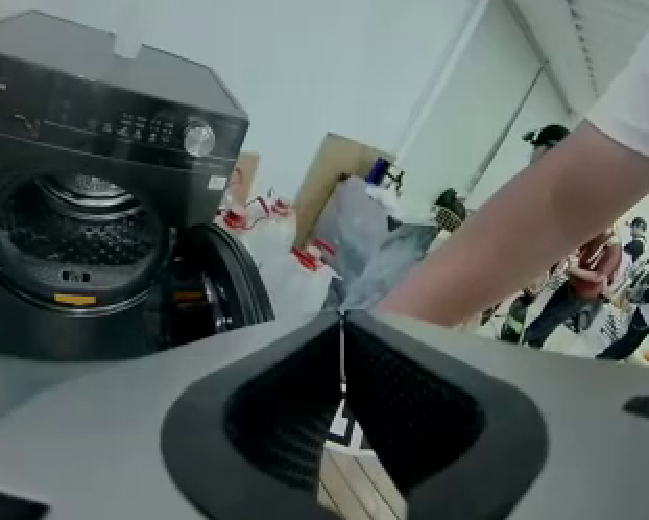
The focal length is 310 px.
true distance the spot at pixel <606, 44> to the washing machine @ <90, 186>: 4086 millimetres
